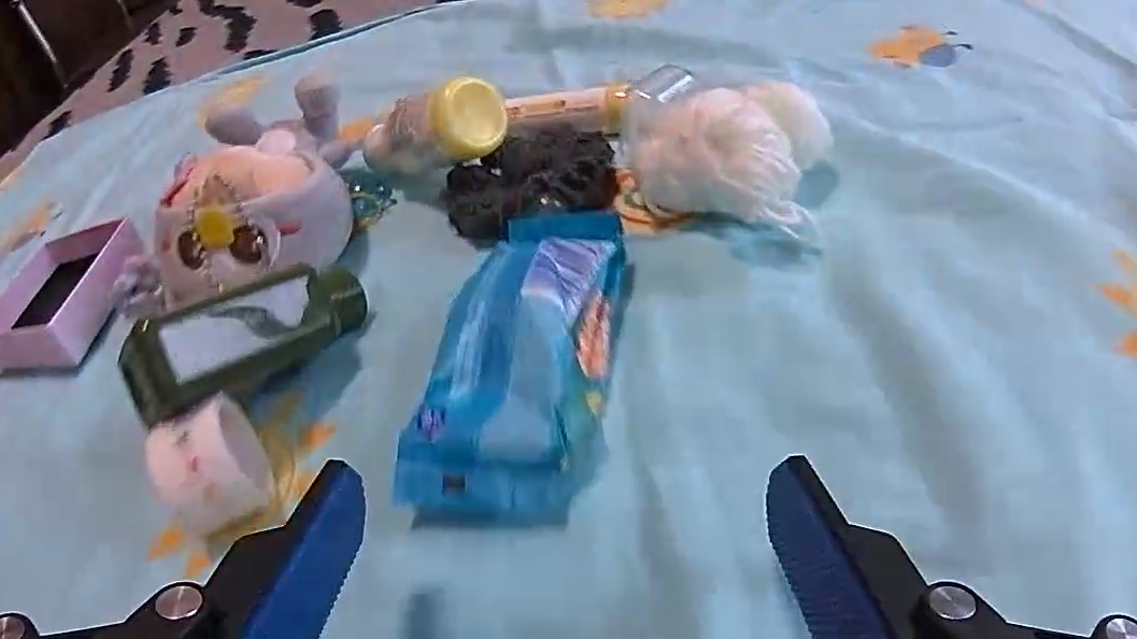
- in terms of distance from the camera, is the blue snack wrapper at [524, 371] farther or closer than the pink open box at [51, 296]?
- Closer.
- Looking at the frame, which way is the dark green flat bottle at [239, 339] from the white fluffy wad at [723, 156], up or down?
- Down.
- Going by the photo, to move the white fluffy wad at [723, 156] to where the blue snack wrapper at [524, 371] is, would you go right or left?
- Left.
